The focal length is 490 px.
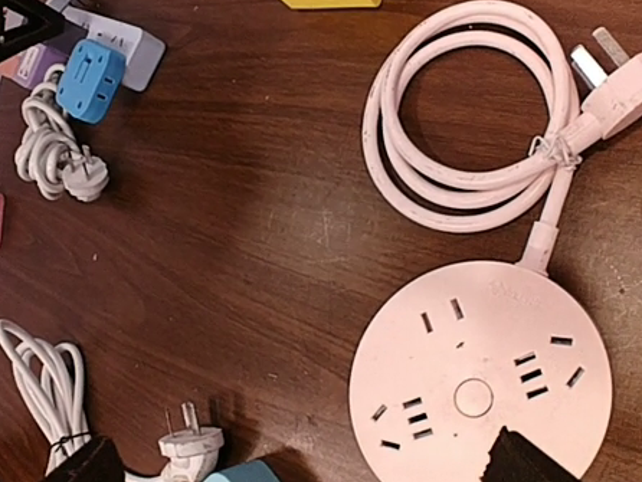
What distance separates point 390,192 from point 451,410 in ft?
0.325

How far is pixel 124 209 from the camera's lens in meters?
0.329

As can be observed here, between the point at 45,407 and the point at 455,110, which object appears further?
the point at 45,407

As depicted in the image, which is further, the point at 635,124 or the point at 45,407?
the point at 45,407

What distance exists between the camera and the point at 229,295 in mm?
266

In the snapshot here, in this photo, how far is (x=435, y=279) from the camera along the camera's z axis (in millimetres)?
178

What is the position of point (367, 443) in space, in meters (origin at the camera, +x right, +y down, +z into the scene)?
(0.019, 0.080, 0.181)

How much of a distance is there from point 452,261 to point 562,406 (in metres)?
0.080

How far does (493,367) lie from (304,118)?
0.161 m

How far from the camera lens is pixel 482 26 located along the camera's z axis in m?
0.208

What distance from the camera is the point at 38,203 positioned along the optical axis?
40.6cm

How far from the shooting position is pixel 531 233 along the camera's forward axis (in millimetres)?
175

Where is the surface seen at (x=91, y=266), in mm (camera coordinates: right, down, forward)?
(-173, 21, 341)

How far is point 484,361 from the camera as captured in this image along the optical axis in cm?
16.4

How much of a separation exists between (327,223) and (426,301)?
78mm

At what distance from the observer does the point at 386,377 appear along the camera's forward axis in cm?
18.2

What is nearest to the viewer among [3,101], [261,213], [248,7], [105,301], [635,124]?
[635,124]

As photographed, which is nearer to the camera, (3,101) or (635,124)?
(635,124)

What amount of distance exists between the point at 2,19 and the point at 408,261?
0.311 metres

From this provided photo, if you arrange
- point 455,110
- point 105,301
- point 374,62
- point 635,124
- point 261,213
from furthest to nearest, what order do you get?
1. point 105,301
2. point 261,213
3. point 374,62
4. point 455,110
5. point 635,124

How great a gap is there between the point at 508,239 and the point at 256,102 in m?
0.164

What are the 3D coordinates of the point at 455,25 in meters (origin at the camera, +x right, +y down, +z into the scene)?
(0.065, -0.101, 0.210)

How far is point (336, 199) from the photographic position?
0.240 metres
